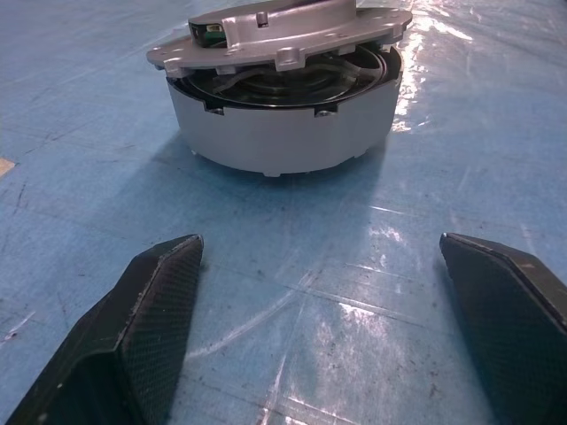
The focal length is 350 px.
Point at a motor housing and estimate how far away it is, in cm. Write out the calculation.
Position in the image: (282, 133)
Opposite edges: (168, 88), (399, 88)
Apparent size = 399 - 168 = 231 px
Physical size: about 7.8 cm
Depth = focal length * physical size / apparent size = 350 * 7.8 / 231 = 11.8 cm
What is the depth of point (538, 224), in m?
0.12
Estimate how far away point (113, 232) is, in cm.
12.1
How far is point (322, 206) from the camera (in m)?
0.13
